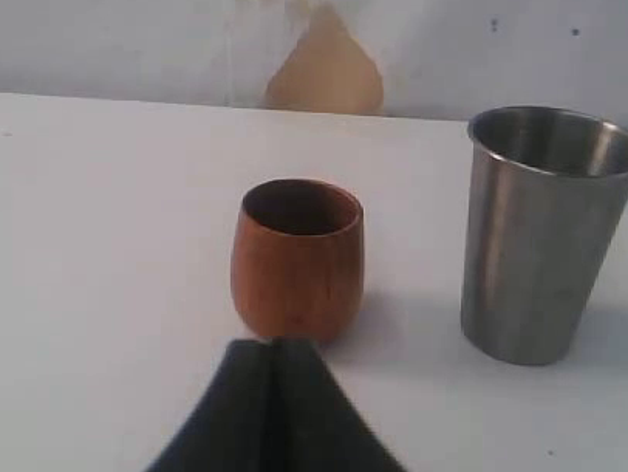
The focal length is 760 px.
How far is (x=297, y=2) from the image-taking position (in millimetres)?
657

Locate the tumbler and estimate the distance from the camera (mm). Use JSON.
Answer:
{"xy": [546, 232], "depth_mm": 363}

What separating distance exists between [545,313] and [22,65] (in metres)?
0.53

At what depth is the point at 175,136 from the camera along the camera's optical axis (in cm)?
64.6

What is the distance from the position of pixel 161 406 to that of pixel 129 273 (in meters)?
0.12

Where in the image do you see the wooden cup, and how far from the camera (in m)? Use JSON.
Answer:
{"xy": [299, 260], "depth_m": 0.377}

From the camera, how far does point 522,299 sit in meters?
0.39

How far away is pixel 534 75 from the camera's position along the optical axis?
696 mm

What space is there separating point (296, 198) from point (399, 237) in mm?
125

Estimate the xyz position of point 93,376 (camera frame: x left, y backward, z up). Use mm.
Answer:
(111, -385, -71)

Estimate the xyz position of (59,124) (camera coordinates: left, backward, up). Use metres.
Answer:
(0.223, -0.648, 0.097)

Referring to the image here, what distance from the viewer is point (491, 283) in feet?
1.30

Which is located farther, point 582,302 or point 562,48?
point 562,48

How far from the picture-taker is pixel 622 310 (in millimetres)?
473

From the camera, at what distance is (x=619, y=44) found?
0.68 metres

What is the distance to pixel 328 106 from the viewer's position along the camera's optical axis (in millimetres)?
713

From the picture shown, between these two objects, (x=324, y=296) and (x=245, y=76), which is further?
(x=245, y=76)

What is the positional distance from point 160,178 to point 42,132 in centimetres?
13.5

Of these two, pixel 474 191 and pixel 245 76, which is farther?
pixel 245 76
